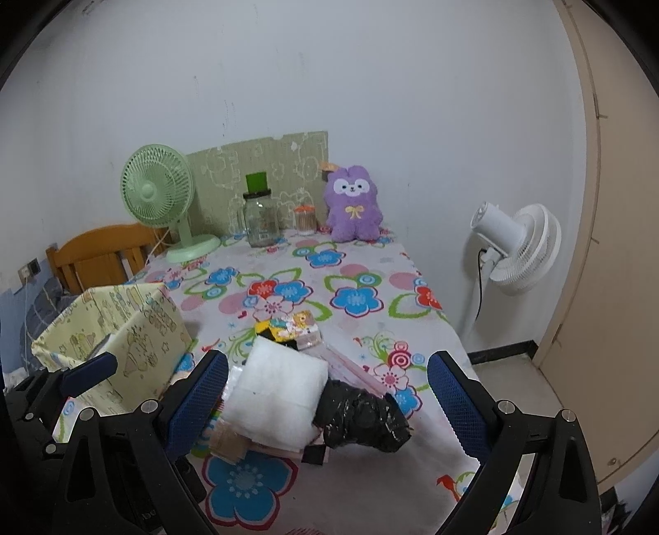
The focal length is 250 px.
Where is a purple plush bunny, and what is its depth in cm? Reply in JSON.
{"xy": [355, 216], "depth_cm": 58.8}
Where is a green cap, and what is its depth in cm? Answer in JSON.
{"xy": [257, 181], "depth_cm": 56.3}
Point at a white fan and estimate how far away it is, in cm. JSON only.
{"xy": [525, 242], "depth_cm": 52.4}
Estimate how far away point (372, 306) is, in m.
0.37
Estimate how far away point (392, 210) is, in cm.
72.2
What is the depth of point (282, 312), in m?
0.37
